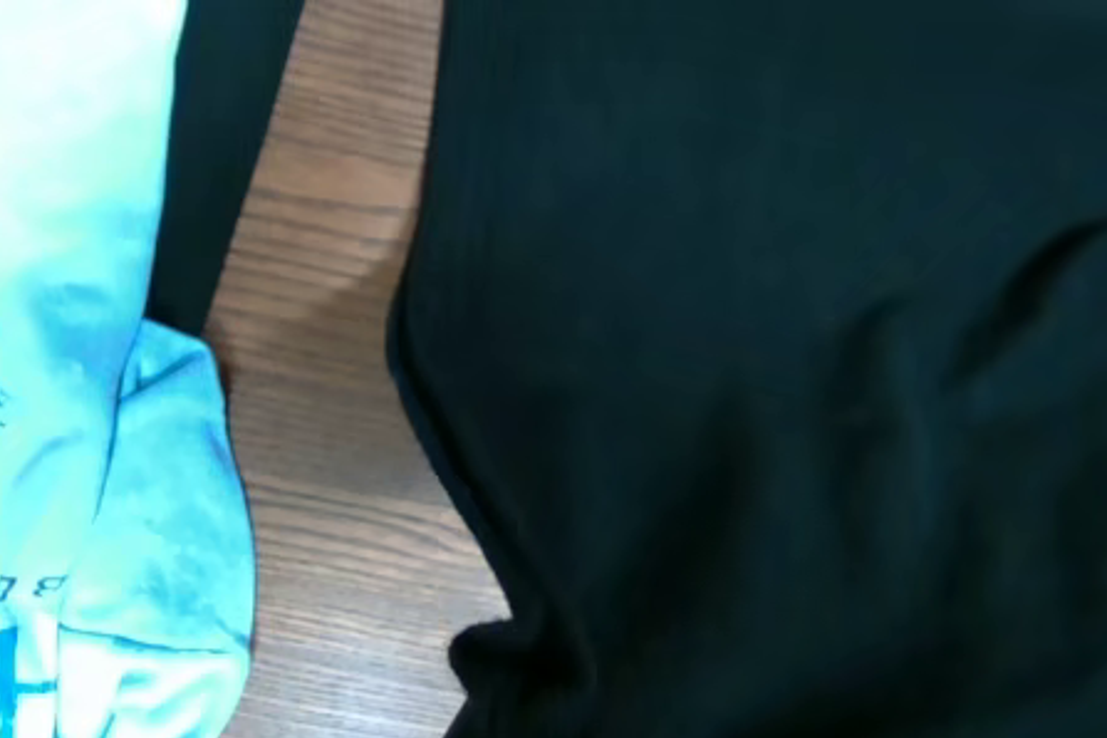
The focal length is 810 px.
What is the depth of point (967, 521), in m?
0.300
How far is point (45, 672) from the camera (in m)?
0.312
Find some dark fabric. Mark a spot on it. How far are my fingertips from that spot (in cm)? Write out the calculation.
Where the fingertips would meet: pixel (512, 732), depth ≈ 9.5 cm
Dark fabric: pixel (211, 75), depth ≈ 26.0 cm
Forward = object depth − fingertip depth = 26.0 − 9.5 = 16.5 cm
Right of the fingertips ≈ -9.9 cm
Down from the fingertips ≈ -15.5 cm
Distance = √(forward² + right² + down²) = √(16.5² + (-9.9)² + (-15.5)²) = 24.7 cm
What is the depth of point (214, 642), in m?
0.316
